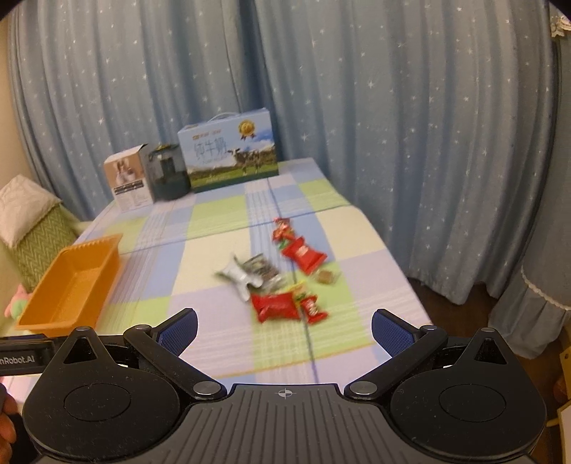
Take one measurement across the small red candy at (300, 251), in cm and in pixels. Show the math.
Real size ≈ 6.6 cm
Edge pixels: (290, 242), (318, 266)
Size in pixels = √((318 − 290)² + (266 − 242)²) = 37 px
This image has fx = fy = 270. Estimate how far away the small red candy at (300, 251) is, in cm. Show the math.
Depth = focal length × real size / size in pixels = 270 × 6.6 / 37 = 48.2 cm
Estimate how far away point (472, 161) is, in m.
0.82
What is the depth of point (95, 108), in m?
0.90
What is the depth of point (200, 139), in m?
0.71
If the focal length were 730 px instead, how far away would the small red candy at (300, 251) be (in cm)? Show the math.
Depth = focal length × real size / size in pixels = 730 × 6.6 / 37 = 130.2 cm
